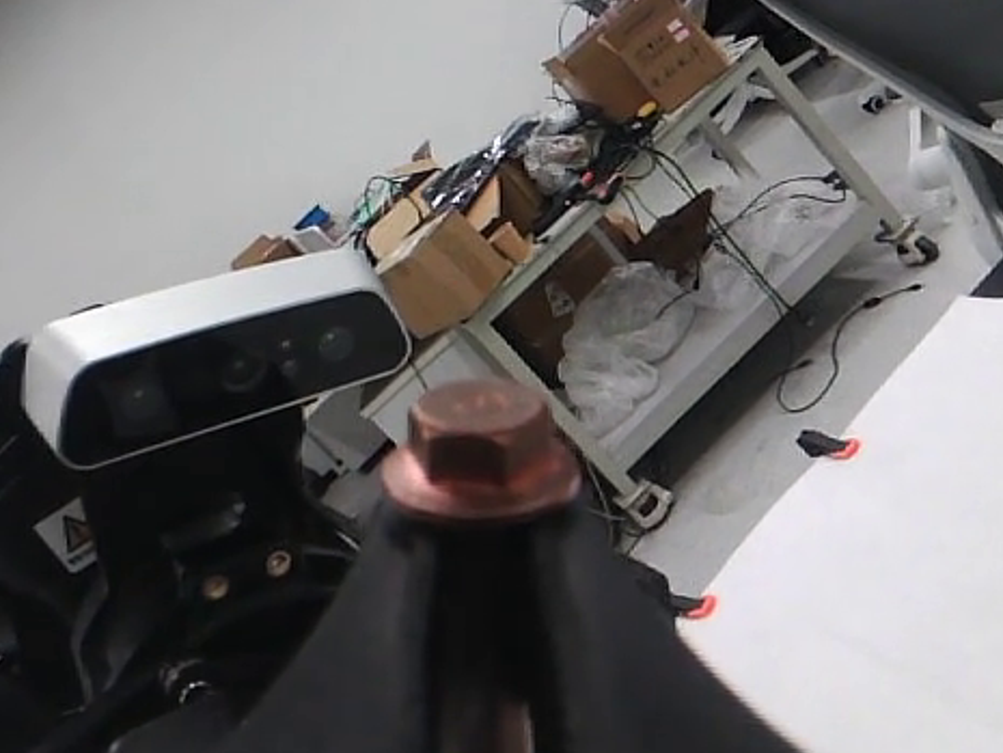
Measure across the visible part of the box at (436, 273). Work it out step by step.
Actual span: about 21.2 cm
Edges: (405, 242), (474, 311)
Span in the image = sqrt((474 - 405)^2 + (311 - 242)^2) = 98 px
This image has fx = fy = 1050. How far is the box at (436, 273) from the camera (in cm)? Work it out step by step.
Distance = focal length * actual span / span in the image = 1050 * 21.2 / 98 = 227.1 cm
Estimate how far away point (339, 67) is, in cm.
378.8
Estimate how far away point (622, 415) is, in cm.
245.8
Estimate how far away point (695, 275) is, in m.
2.67
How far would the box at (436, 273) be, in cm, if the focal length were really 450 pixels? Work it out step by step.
Distance = focal length * actual span / span in the image = 450 * 21.2 / 98 = 97.3 cm
